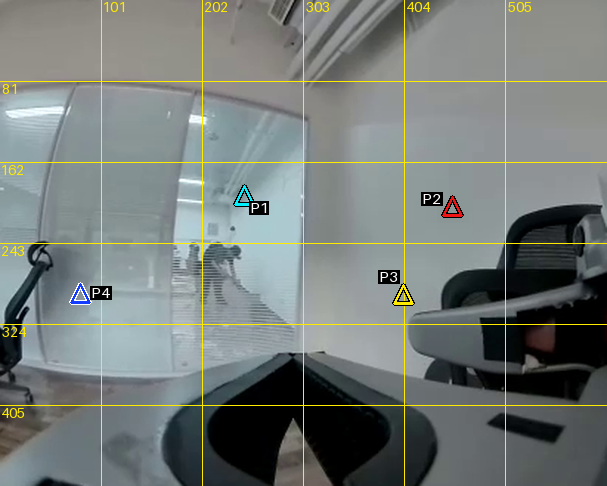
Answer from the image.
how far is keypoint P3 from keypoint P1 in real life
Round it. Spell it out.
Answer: one hundred forty-one centimetres
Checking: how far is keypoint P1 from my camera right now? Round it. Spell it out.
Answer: one hundred seventy-eight centimetres
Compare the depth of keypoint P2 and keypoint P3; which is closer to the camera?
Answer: keypoint P2
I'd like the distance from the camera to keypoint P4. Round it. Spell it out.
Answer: one hundred nineteen centimetres
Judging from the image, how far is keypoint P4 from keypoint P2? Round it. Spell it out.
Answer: two hundred fifty-five centimetres
